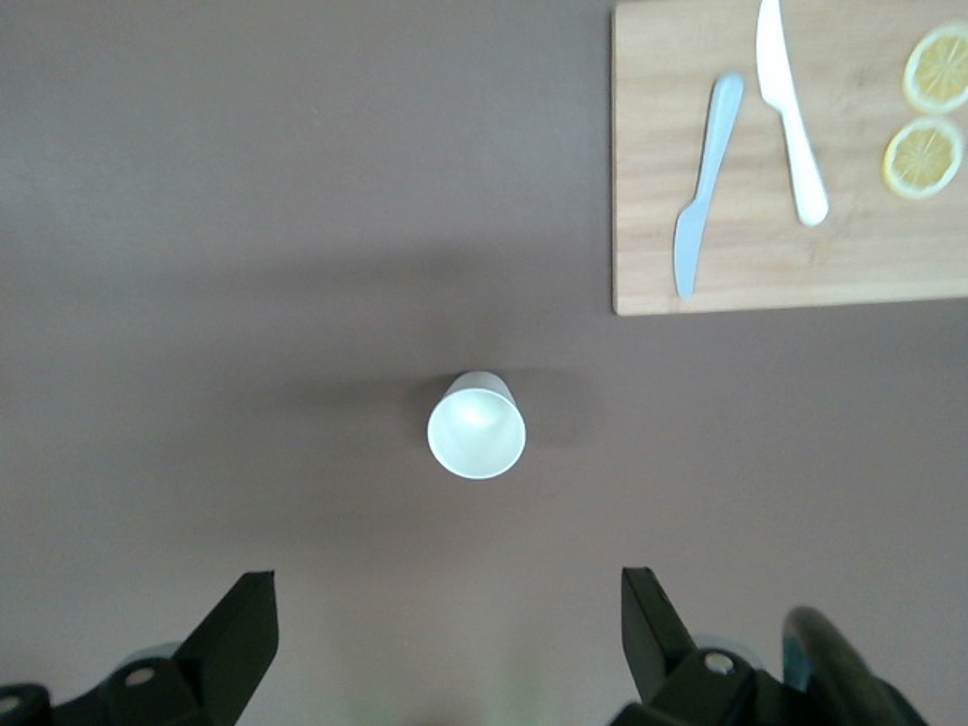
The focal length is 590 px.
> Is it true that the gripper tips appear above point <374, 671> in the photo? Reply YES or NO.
YES
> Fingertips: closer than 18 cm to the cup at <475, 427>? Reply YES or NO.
NO
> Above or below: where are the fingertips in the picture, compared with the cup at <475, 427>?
below
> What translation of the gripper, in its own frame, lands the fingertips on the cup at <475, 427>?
0.4 cm to the right; 3.5 cm down; 34.8 cm forward
